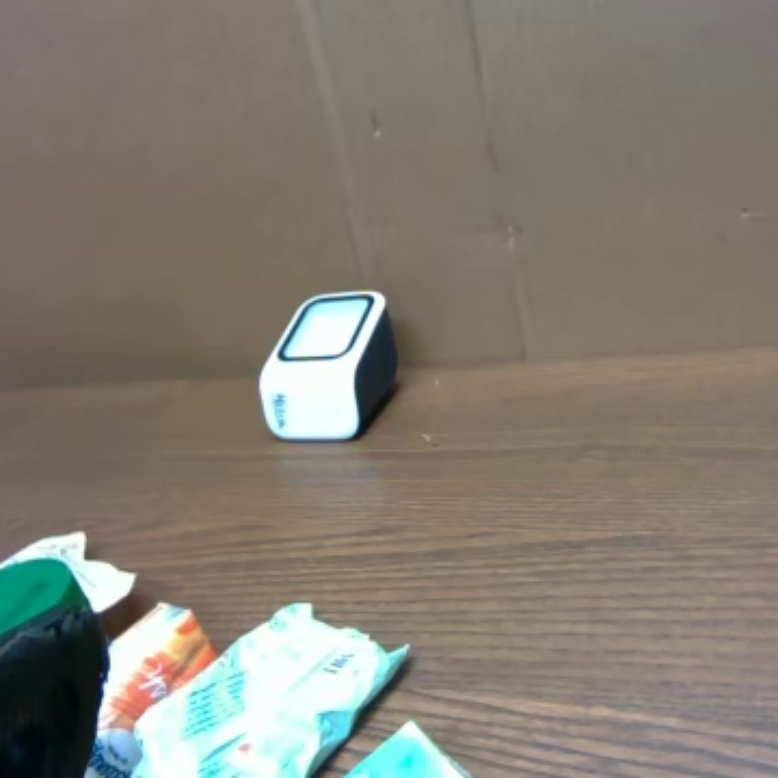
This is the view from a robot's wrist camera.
Input: Considering only vertical motion in the image, which direction moves the gripper away from the packet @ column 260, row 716?
(A) up
(B) down
Output: (A) up
Input: Could you check whether the gripper is right or left of the green-lidded jar in this image?
(A) right
(B) left
Output: (A) right
Input: So in this frame, is the packet off to the left or the right of the gripper?
(A) left
(B) right
Output: (A) left
Input: Starting from the packet, which way in the image do you go to reach the green-lidded jar: up or down?
(A) up
(B) down
Output: (A) up
